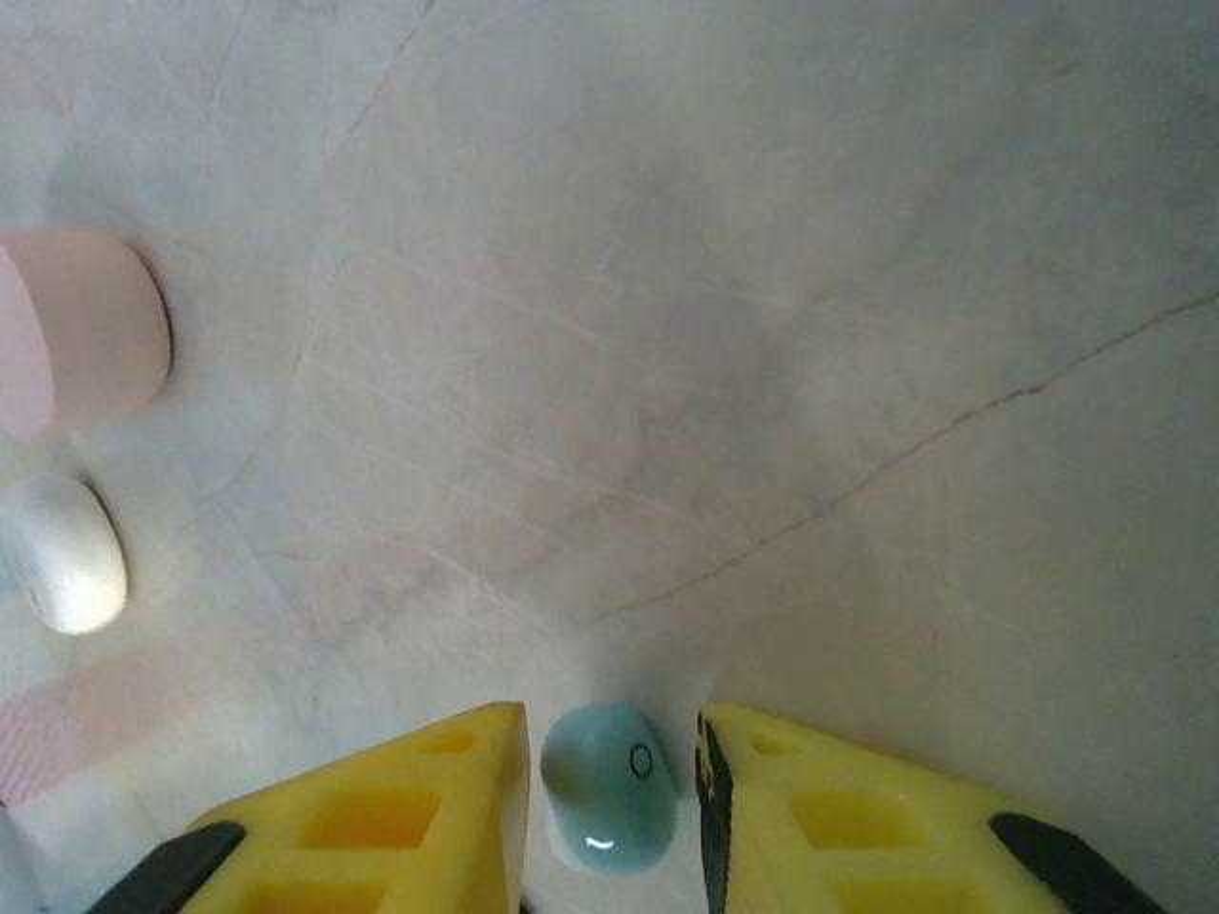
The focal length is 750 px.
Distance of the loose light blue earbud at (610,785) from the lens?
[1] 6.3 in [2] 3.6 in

[2]

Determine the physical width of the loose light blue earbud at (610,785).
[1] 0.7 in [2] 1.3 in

[1]

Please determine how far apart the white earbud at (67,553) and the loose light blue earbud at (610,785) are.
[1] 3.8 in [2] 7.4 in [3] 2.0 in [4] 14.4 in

[2]

